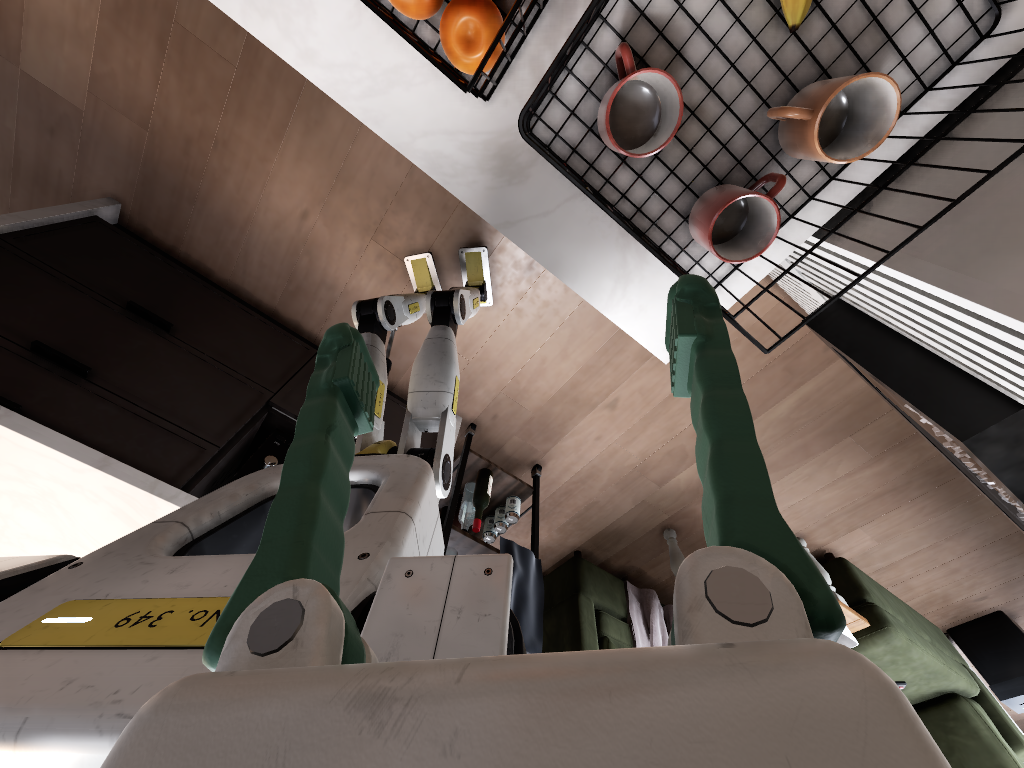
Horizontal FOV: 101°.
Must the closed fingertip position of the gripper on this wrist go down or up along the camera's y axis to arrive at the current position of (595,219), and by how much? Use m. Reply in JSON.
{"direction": "up", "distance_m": 0.215}

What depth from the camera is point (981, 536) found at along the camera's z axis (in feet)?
6.931

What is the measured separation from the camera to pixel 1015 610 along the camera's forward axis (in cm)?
239.4

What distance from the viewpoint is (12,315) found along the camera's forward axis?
1077 millimetres

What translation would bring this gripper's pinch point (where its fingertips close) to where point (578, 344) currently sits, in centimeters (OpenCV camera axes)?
(26.9, -14.0, 152.9)

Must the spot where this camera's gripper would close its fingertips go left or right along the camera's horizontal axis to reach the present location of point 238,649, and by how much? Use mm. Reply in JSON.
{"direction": "left", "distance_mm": 46}

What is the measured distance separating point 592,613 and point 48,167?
2.817 m

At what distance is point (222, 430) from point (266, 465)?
6.14 inches

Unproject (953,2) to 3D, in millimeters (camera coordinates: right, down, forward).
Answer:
(484, -419, 461)

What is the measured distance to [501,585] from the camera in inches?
13.05

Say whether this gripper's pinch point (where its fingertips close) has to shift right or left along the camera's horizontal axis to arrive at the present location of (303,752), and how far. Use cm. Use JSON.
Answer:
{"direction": "left", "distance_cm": 2.5}

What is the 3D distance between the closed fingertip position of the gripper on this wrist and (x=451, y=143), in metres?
0.498

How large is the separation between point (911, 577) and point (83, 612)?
10.931 ft

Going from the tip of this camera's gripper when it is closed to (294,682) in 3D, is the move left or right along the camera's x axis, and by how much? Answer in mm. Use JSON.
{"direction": "left", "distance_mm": 30}

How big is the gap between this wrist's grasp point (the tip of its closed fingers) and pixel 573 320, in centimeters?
151.4

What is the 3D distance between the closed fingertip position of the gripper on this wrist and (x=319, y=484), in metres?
0.096

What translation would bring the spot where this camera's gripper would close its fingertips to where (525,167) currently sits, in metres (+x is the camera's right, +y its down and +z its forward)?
(0.018, -0.274, 0.397)

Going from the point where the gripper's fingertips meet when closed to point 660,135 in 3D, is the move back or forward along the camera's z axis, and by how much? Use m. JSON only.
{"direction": "forward", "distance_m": 0.323}

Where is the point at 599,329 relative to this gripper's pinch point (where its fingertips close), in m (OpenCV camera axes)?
(0.346, -0.195, 1.489)

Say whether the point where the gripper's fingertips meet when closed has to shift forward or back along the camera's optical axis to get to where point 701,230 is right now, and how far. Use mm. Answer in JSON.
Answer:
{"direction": "forward", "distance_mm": 359}
